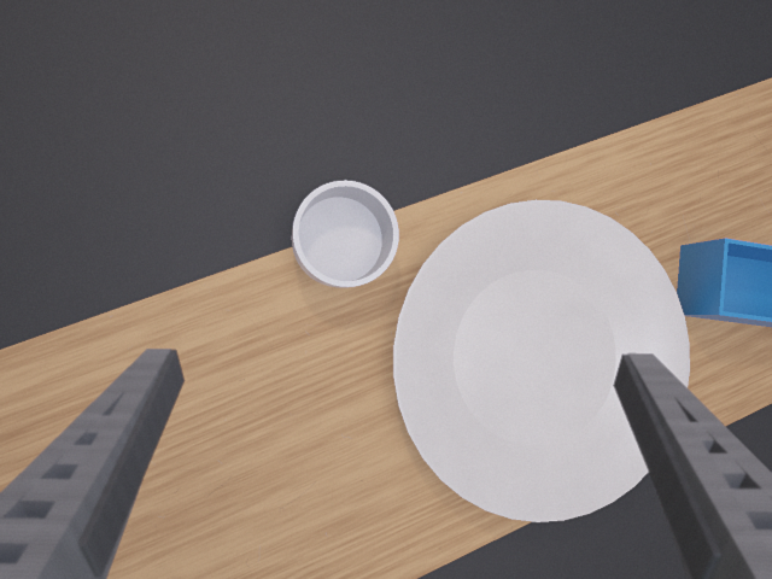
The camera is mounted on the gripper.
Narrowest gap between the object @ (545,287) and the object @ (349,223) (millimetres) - 20 millimeters
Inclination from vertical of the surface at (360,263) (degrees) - 90 deg
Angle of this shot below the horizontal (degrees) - 78 deg
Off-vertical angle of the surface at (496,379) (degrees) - 90 deg
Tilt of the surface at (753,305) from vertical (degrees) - 90 deg
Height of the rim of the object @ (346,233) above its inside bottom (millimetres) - 31 millimeters
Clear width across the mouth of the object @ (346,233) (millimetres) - 57 millimeters
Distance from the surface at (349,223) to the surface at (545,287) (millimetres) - 143 millimeters
